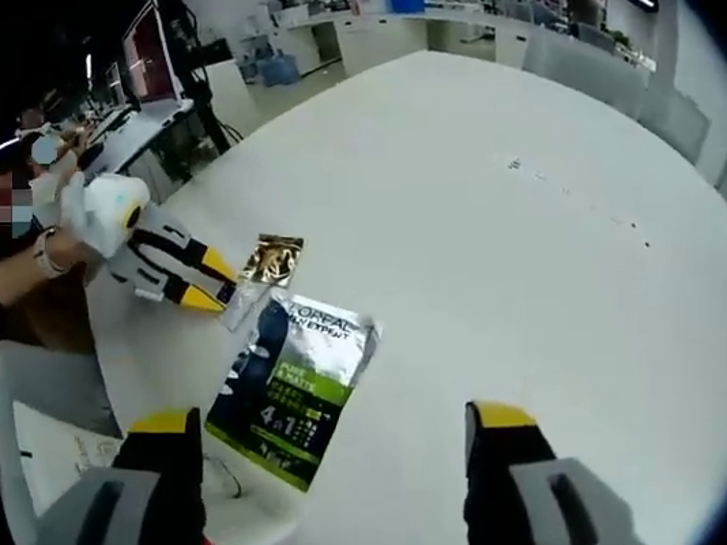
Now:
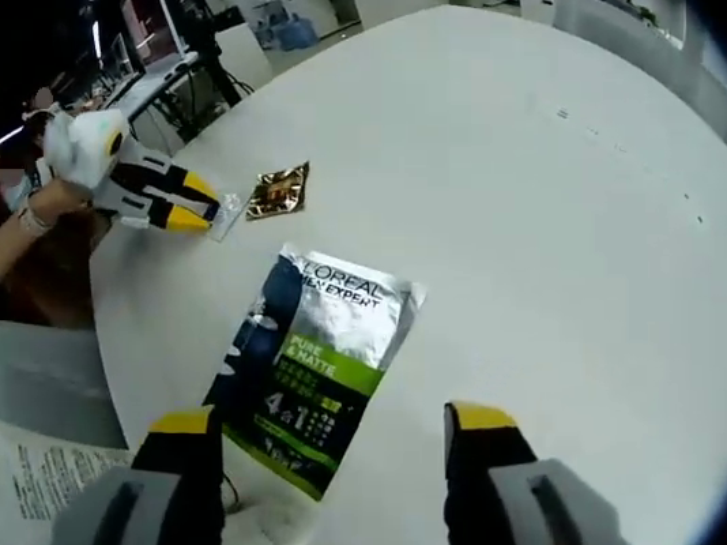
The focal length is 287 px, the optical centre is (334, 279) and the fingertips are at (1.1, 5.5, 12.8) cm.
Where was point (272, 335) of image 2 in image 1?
[265, 362]
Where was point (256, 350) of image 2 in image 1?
[252, 374]
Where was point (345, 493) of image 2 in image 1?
[326, 484]
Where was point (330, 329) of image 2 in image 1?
[311, 355]
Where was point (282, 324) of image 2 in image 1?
[273, 353]
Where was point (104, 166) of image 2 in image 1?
[120, 238]
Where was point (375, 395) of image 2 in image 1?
[346, 406]
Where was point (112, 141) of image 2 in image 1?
[129, 214]
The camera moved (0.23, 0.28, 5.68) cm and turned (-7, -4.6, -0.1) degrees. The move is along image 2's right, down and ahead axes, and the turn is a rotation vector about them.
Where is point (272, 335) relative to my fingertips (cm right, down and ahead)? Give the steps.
Same point in image 1: (265, 362)
Lens distortion: too large to triangulate
Depth ≈ 19.9 cm
Right of the camera ≈ -4.4 cm
Down from the camera ≈ 4.0 cm
From the fingertips = (right, down, depth) - fingertips = (-4.4, 4.0, 19.9) - (1.1, 5.5, 12.8) = (-5.5, -1.5, 7.1) cm
Would the fingertips close on that exact spot? no
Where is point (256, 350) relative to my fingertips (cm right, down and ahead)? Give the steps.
Same point in image 1: (252, 374)
Lens distortion: too large to triangulate
Depth ≈ 19.8 cm
Right of the camera ≈ -5.6 cm
Down from the camera ≈ 5.1 cm
From the fingertips = (right, down, depth) - fingertips = (-5.6, 5.1, 19.8) - (1.1, 5.5, 12.8) = (-6.7, -0.4, 7.0) cm
Would the fingertips close on that exact spot? no
